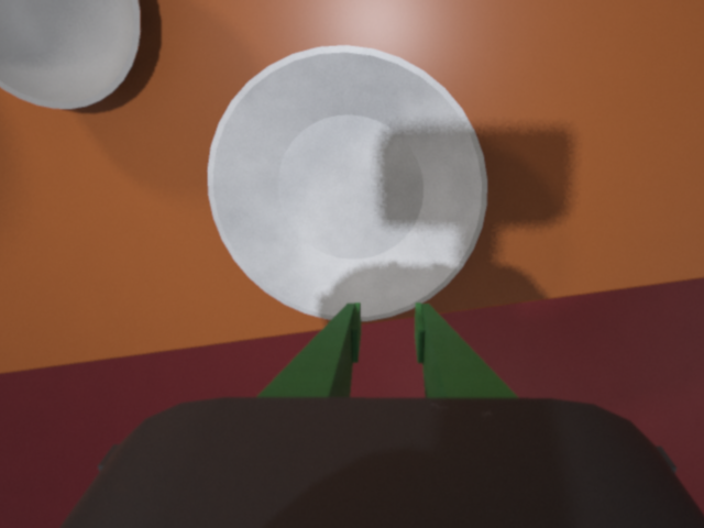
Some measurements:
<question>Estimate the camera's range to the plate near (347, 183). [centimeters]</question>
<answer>27.0</answer>
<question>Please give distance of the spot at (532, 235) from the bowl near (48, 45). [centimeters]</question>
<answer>29.2</answer>
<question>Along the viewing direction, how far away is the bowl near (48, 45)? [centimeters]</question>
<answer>26.0</answer>
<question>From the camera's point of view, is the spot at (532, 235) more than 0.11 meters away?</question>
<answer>Yes.</answer>
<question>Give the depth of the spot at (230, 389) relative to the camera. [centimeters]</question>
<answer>140.5</answer>
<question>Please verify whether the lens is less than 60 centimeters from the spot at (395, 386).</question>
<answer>No.</answer>
